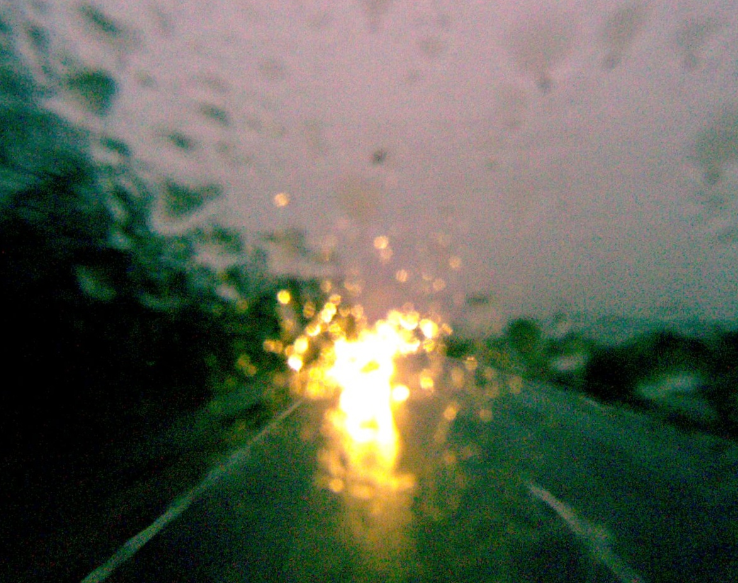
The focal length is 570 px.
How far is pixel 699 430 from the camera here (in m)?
10.1

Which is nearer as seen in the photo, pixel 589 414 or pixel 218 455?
pixel 218 455

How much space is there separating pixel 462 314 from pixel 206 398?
16538 millimetres

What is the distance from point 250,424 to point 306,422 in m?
1.56

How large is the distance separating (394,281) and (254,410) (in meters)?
11.9

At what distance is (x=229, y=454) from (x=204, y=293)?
26.4 meters

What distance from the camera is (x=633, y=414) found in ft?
39.7

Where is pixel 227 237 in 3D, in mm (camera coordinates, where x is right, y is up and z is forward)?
(-8493, 3122, 34315)

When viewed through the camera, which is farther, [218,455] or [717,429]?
[717,429]

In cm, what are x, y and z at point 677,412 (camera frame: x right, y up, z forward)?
(658, -260, 1205)

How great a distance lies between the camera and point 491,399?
14158 mm

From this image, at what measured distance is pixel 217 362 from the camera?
2960cm

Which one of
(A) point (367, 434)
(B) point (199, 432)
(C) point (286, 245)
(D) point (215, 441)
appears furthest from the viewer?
(C) point (286, 245)

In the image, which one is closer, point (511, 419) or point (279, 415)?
point (511, 419)

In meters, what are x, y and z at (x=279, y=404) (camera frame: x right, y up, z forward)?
(-2.44, -3.03, 15.08)

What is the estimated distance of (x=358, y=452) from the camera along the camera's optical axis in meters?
7.96

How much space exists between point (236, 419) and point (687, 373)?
23272 mm

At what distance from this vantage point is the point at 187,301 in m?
28.8

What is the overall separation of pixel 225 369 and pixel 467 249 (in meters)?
28.8

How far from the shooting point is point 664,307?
2.31 meters

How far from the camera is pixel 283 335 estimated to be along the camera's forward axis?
43508 millimetres

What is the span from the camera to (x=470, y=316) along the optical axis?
2.64 metres

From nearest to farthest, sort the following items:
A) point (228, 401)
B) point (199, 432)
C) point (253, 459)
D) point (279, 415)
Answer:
point (253, 459) → point (199, 432) → point (279, 415) → point (228, 401)
